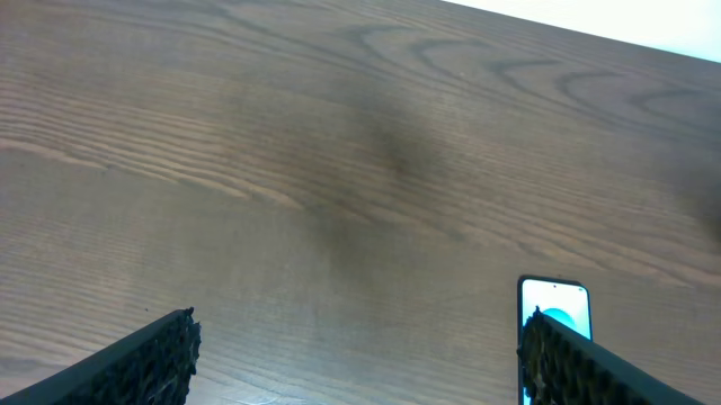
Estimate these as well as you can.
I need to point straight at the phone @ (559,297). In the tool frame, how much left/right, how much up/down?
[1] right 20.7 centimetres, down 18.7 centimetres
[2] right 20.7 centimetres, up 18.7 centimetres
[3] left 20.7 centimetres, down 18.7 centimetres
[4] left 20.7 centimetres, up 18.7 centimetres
[1] right 20.7 centimetres, down 18.7 centimetres
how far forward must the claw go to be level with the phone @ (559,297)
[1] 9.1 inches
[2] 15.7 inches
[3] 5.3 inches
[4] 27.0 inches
[1] 9.1 inches
